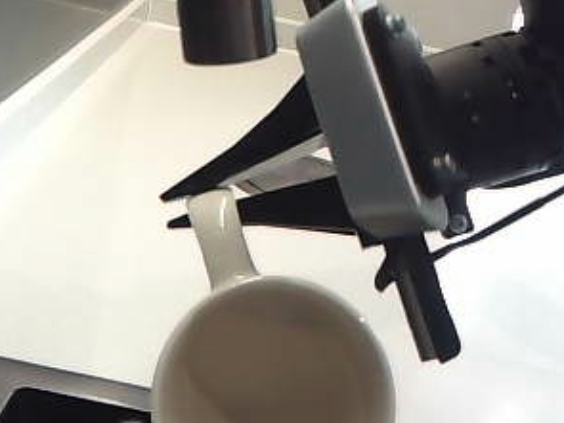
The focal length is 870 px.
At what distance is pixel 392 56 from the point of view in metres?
0.273

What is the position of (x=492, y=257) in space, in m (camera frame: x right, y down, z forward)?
(0.207, 0.044, 0.880)

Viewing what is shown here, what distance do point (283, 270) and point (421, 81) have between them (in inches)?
19.07

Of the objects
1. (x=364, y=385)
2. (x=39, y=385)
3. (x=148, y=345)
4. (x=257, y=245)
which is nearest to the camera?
(x=364, y=385)

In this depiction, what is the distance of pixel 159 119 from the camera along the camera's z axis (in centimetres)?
104.2

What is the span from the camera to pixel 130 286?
0.696 meters

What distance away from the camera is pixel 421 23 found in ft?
4.568

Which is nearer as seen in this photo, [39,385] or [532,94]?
[532,94]

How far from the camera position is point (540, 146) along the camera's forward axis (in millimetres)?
333

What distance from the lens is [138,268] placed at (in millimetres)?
721

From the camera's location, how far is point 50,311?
64.3 cm

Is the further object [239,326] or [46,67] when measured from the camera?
[46,67]

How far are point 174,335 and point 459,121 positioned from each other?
13.2 cm

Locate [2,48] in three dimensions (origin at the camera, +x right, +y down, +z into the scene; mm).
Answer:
(-266, -154, 804)

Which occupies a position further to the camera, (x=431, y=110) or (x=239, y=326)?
(x=239, y=326)

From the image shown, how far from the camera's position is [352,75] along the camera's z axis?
0.886 feet

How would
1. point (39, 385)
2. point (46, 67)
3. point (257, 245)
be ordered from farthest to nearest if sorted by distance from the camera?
point (46, 67) → point (257, 245) → point (39, 385)

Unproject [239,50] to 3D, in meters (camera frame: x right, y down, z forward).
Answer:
(-0.010, -0.038, 0.200)

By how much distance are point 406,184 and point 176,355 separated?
0.372 ft

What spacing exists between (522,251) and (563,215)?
0.472 ft

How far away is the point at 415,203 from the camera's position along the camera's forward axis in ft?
0.887

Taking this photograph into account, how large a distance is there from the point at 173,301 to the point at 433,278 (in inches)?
14.88

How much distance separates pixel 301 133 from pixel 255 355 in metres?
0.088
